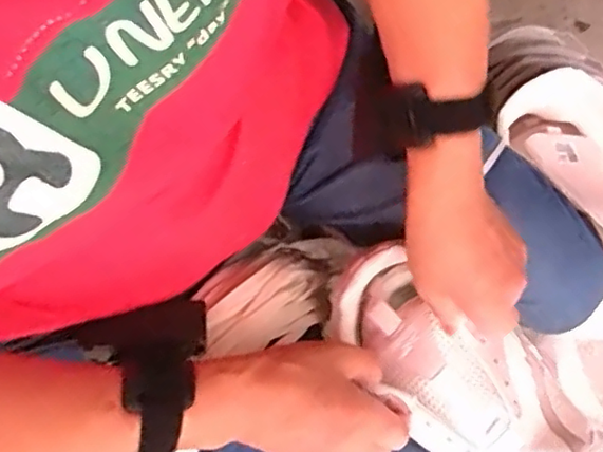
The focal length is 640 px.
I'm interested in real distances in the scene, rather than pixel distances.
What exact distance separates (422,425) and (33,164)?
310 millimetres

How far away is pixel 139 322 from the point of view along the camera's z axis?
1.337 feet

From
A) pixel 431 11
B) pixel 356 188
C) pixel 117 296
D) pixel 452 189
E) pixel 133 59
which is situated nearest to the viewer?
pixel 133 59

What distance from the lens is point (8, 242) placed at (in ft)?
0.825

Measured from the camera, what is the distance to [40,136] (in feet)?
0.753

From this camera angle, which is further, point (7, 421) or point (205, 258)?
point (205, 258)

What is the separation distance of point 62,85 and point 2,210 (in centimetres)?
4.6

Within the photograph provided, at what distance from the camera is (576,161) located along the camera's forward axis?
572 millimetres

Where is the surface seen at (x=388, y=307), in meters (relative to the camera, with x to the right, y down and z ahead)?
(0.064, 0.059, 0.460)

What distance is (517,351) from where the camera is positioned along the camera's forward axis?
47.1cm

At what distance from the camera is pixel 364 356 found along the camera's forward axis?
429 millimetres

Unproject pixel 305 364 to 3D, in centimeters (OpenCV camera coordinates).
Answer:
(0.5, 8.3, 39.7)

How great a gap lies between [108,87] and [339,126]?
0.848 feet

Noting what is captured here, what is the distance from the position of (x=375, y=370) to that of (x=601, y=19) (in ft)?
2.425

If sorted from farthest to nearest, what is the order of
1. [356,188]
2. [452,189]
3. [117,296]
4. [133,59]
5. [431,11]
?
[356,188]
[117,296]
[452,189]
[431,11]
[133,59]

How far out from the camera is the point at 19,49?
0.205 meters

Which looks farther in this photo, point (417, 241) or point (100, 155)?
point (417, 241)

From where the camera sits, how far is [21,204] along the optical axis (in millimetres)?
236

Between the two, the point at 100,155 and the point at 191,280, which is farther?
the point at 191,280

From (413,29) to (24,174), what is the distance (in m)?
0.191

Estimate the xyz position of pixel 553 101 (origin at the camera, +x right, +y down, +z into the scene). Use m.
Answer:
(0.240, -0.118, 0.572)

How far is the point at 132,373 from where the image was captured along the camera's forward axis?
364 millimetres

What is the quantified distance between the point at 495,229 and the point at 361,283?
127 millimetres
